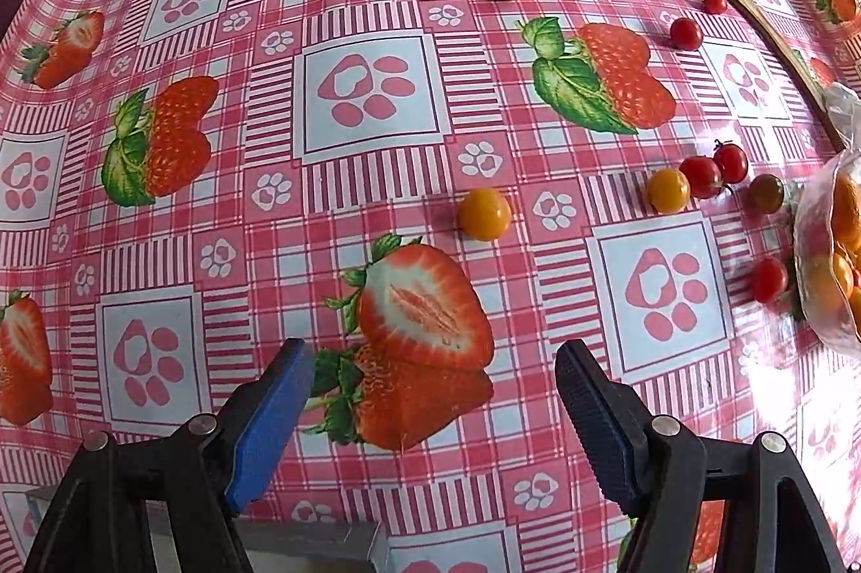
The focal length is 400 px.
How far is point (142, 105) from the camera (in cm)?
19.0
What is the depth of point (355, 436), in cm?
14.9
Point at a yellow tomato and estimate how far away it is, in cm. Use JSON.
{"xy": [484, 214], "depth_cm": 15.6}
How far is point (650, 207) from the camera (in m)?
0.17
